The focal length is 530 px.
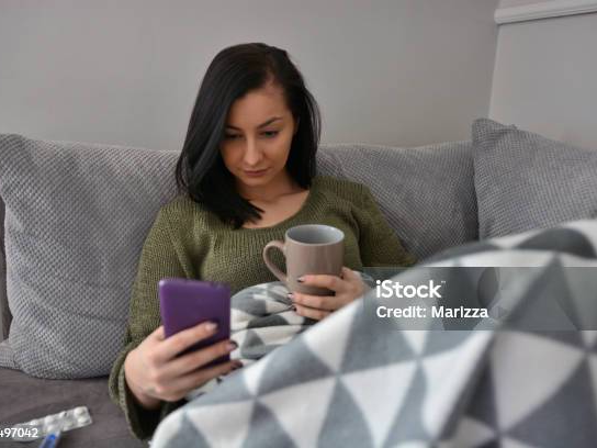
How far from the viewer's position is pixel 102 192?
108 centimetres

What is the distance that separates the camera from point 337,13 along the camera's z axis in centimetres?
150

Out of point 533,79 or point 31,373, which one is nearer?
point 31,373

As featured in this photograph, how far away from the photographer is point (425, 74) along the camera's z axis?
166 cm

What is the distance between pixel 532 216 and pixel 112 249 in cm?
87

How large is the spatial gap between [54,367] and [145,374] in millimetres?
421

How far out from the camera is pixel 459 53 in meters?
1.69

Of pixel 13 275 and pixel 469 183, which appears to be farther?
pixel 469 183

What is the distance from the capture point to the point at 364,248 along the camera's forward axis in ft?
3.86

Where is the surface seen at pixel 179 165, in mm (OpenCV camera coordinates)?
(-243, -120, 1092)

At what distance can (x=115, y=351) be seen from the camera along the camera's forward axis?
1048mm

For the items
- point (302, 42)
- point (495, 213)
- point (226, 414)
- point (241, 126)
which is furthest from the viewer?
point (302, 42)

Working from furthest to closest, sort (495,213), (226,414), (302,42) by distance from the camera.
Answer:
(302,42) > (495,213) > (226,414)

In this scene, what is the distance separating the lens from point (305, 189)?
3.87ft

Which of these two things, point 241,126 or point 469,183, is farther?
point 469,183

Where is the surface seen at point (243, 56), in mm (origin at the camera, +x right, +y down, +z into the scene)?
(-103, -310, 992)

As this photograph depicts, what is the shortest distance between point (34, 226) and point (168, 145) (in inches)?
20.1

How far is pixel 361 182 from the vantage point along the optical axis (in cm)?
127

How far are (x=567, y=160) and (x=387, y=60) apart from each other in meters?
0.65

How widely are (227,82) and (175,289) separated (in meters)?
0.50

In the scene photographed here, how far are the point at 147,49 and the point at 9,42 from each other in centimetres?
31

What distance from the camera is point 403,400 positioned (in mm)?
528

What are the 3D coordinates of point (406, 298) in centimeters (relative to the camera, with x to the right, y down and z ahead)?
(12, 8, 60)
